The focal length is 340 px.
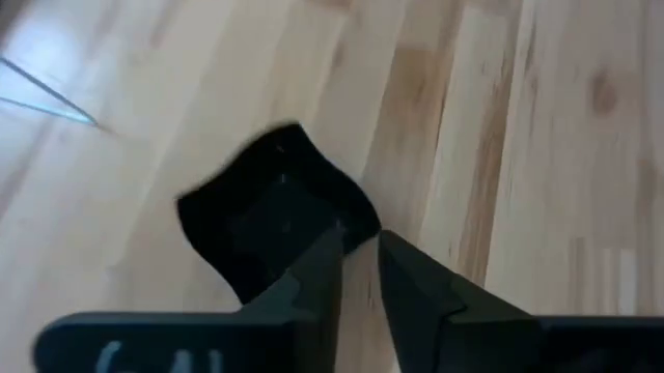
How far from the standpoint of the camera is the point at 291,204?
21.2cm

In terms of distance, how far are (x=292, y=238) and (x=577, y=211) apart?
186mm

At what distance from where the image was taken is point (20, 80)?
0.250 m

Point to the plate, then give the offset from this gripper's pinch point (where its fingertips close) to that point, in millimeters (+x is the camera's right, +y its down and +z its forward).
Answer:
(272,211), offset (-49, -5, 101)

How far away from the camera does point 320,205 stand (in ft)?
0.696

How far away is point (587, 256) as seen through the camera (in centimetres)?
20.9

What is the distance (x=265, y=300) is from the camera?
0.061 metres

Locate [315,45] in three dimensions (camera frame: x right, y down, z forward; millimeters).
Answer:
(-14, -112, 259)

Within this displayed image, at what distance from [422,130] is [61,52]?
0.282m

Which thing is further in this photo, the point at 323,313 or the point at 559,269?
the point at 559,269

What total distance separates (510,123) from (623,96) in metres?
0.088

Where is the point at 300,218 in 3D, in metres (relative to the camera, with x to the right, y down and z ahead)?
(-0.021, 0.018, 0.210)

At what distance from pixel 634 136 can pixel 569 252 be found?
10.2 centimetres

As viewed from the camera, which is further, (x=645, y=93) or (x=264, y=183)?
(x=645, y=93)

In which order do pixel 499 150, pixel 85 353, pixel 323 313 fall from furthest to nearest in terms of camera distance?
pixel 499 150
pixel 323 313
pixel 85 353

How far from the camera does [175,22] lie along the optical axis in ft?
0.875

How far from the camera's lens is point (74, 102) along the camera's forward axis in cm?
24.5

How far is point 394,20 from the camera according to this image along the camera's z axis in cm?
26.6
